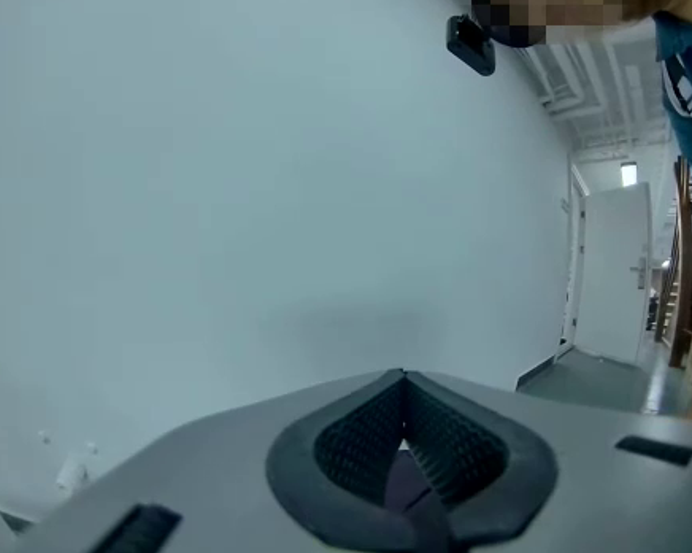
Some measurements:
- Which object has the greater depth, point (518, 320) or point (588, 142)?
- point (588, 142)
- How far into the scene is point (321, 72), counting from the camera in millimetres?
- 533 mm
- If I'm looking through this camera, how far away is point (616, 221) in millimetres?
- 1522 mm
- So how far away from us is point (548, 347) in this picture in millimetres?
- 1477 mm
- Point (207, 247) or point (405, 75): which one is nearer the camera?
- point (207, 247)
